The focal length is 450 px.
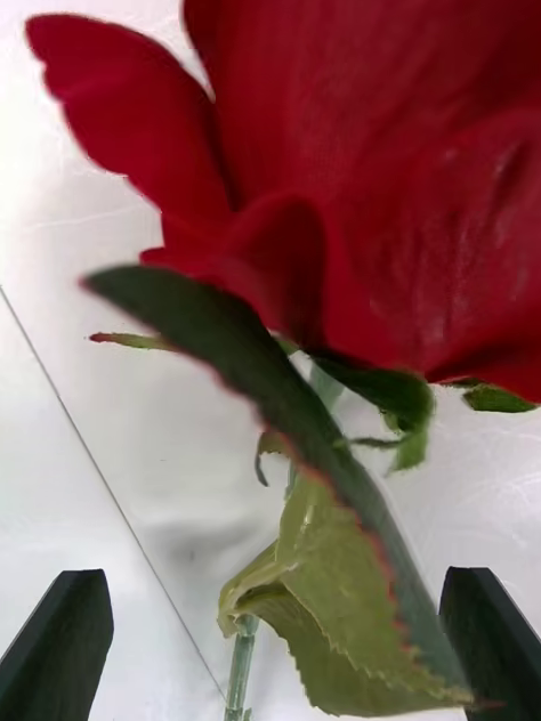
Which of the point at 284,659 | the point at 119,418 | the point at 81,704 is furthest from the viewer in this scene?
the point at 284,659

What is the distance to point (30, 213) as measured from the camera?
0.309ft

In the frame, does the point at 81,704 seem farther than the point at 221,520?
No

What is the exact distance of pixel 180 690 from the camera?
0.476 feet

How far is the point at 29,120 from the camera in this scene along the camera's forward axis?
8.8 cm

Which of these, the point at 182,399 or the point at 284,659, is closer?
the point at 182,399

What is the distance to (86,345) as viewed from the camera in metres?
0.104

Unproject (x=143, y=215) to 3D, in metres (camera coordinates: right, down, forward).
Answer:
(-0.027, -0.031, 0.095)

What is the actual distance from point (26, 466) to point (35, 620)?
0.045m

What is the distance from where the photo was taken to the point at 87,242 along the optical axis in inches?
3.80

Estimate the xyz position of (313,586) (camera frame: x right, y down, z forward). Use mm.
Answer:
(7, 38, 75)

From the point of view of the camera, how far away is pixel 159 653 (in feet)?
0.456

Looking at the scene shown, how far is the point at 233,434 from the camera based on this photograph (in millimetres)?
113

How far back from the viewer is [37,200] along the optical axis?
3.68 inches

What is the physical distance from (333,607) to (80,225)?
8.9cm

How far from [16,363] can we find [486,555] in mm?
137

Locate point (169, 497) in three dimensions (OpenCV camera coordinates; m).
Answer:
(-0.027, 0.037, 0.119)

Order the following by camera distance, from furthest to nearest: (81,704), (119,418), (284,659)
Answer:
(284,659) > (119,418) > (81,704)

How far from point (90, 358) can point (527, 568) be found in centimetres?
13.5

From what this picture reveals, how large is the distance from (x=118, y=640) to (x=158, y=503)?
0.054 m

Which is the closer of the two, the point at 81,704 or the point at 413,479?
the point at 81,704

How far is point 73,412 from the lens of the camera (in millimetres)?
110

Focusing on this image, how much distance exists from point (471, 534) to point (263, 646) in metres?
0.073
